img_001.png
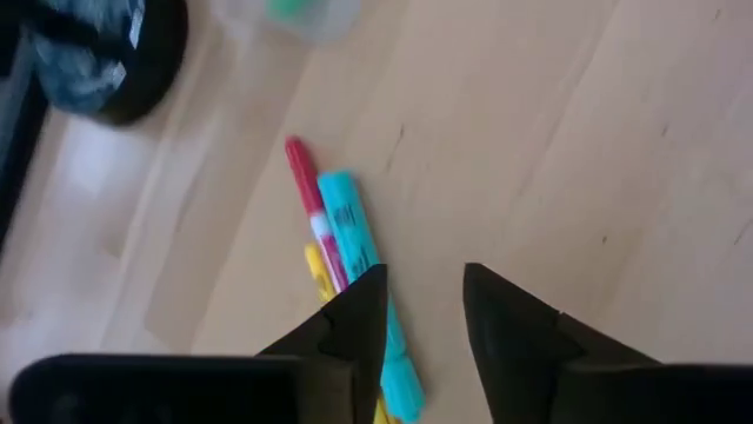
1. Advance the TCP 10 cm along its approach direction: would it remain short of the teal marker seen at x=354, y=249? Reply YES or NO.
NO
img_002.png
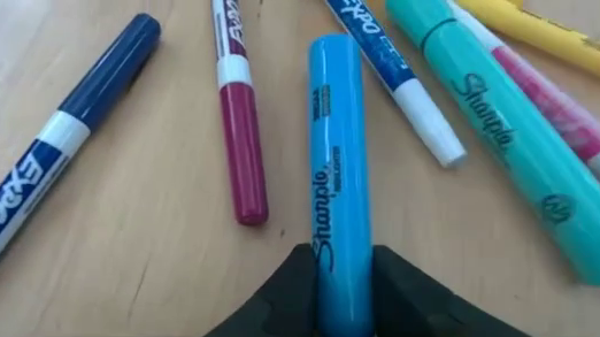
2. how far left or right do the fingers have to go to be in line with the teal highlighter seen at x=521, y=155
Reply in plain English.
In the left-right direction, the teal highlighter seen at x=521, y=155 is displaced from the claw by 6 cm right.
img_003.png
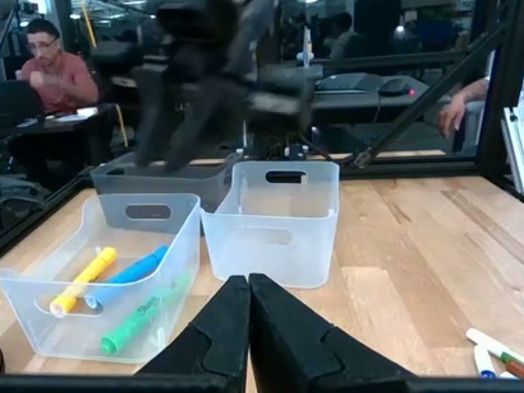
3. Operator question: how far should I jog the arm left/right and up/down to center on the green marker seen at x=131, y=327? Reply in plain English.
The sideways and vertical offset from the gripper's axis to the green marker seen at x=131, y=327 is 7 cm left and 13 cm down.
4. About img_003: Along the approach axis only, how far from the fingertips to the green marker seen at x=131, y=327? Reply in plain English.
Moving straight along its axis, the tool tip reaches the level of the green marker seen at x=131, y=327 after 18 cm.
